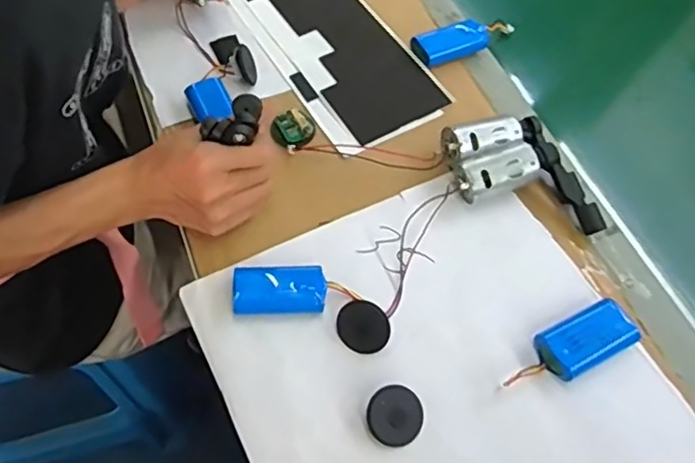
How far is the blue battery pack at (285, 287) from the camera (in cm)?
45.2
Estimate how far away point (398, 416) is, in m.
0.404
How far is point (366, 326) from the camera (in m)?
0.432
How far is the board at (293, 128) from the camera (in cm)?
53.8
